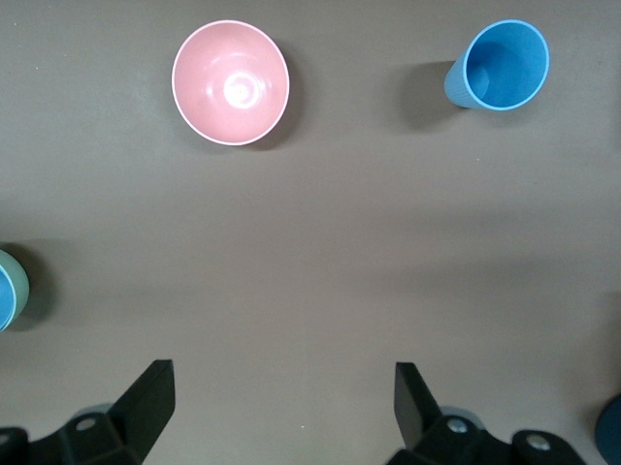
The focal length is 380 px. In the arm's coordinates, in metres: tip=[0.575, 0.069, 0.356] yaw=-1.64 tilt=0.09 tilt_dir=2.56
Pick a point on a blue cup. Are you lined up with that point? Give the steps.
Blue cup: pixel (499, 73)
Where the gripper would land: (314, 226)
Gap right in the picture ≈ 0.223 m
Gap up in the picture ≈ 0.188 m
Picture right, in the arm's axes = (cos(yaw), sin(yaw)) = (cos(-1.64), sin(-1.64)) = (-0.069, -0.998)
Picture up, in the arm's axes = (-sin(yaw), cos(yaw)) = (0.998, -0.069)
Move = gap right * picture right + gap up * picture up = 0.223 * (-0.069, -0.998) + 0.188 * (0.998, -0.069) = (0.172, -0.236) m
Target = tip + move = (0.575, 0.069) + (0.172, -0.236) = (0.747, -0.167) m
Length of the move = sqrt(0.172^2 + (-0.236)^2) = 0.292 m
Lined up (within 0.02 m)? 0.292 >= 0.02, so no
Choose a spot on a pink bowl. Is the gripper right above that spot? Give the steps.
Pink bowl: pixel (229, 68)
Where the gripper would land: (314, 226)
Gap right in the picture ≈ -0.100 m
Gap up in the picture ≈ 0.202 m
Picture right, in the arm's axes = (cos(yaw), sin(yaw)) = (cos(-1.64), sin(-1.64)) = (-0.069, -0.998)
Picture up, in the arm's axes = (-sin(yaw), cos(yaw)) = (0.998, -0.069)
Move = gap right * picture right + gap up * picture up = -0.100 * (-0.069, -0.998) + 0.202 * (0.998, -0.069) = (0.208, 0.086) m
Target = tip + move = (0.575, 0.069) + (0.208, 0.086) = (0.783, 0.155) m
Length of the move = sqrt(0.208^2 + 0.086^2) = 0.225 m
Lined up (within 0.02 m)? 0.225 >= 0.02, so no
